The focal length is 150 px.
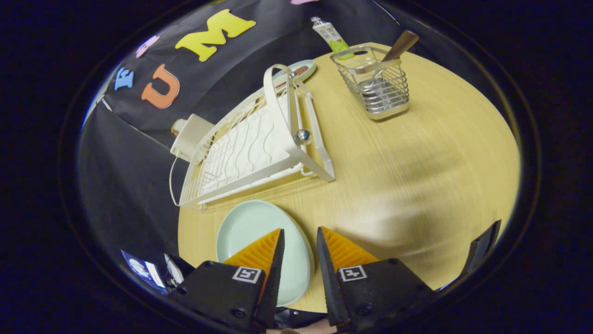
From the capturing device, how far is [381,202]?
0.151 metres

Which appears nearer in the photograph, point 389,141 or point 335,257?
point 335,257

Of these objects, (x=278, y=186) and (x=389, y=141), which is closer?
(x=389, y=141)

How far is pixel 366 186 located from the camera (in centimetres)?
17.0

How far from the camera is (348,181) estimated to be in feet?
0.611

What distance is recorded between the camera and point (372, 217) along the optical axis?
15.0 centimetres

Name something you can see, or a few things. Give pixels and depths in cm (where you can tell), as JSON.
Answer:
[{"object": "pale green plate", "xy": [250, 227], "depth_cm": 22.3}, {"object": "white dish rack", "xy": [250, 144]}, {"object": "wire basket", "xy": [375, 83]}, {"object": "pale wooden table", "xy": [417, 153], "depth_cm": 14.6}, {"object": "small oval dish", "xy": [300, 67], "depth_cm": 42.1}, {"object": "green-and-white tube", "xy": [331, 35]}]

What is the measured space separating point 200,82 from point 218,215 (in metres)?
0.752

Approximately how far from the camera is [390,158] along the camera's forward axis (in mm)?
166

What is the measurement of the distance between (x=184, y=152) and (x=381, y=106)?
0.649 meters

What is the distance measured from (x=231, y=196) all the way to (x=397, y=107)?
37.4 cm

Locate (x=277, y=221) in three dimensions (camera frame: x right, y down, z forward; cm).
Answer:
(-3.3, 8.3, 19.9)

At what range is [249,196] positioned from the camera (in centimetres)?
28.0

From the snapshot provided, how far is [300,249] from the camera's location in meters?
0.162

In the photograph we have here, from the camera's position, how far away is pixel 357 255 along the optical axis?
87mm

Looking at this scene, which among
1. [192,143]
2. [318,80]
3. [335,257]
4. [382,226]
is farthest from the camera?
[192,143]

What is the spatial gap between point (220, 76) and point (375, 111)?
2.463 ft

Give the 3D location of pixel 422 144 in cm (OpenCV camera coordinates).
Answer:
(16.0, -4.0, 14.4)
